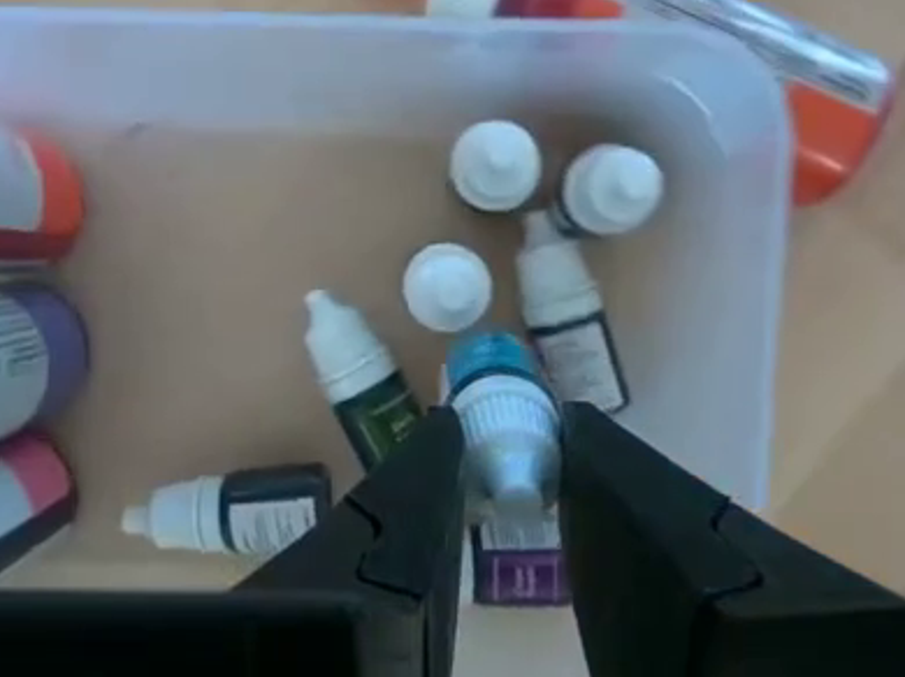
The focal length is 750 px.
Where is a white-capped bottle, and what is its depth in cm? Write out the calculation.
Pixel: (565, 318)
Endpoints: (527, 325), (601, 304)
Apparent span = √((601 - 527)² + (325 - 304)²) = 77 px
Actual span ≈ 1.7 cm
Distance = focal length · actual span / apparent span = 750 · 1.7 / 77 = 16.6 cm
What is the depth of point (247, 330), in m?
0.185
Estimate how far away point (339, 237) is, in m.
0.184
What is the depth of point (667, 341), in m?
0.185
